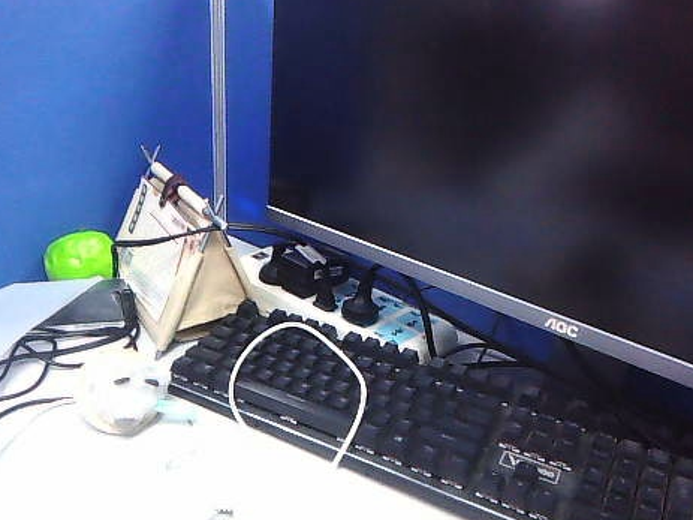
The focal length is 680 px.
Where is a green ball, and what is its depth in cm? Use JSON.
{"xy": [75, 255], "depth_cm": 74.3}
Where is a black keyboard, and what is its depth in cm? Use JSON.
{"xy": [518, 456], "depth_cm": 52.1}
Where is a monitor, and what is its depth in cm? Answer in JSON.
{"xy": [514, 96], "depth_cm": 47.3}
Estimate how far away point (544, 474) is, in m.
0.50
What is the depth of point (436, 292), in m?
0.73
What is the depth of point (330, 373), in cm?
60.9
